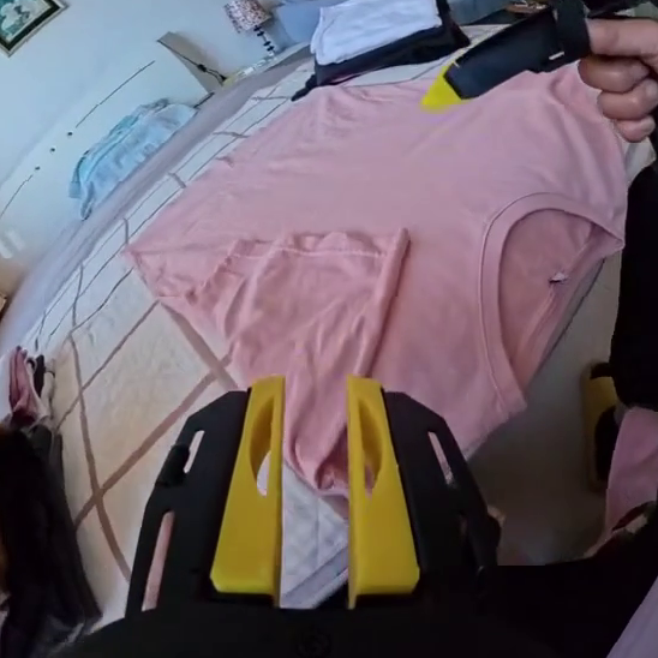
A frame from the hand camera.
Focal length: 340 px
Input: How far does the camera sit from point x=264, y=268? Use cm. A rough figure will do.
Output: 37 cm
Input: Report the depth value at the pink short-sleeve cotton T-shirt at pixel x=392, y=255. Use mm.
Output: 307 mm
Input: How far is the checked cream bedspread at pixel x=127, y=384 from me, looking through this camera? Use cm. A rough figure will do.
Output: 38 cm
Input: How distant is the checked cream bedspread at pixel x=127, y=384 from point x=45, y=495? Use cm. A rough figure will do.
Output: 18 cm
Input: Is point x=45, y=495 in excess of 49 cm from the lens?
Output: Nope
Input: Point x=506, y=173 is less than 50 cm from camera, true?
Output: Yep
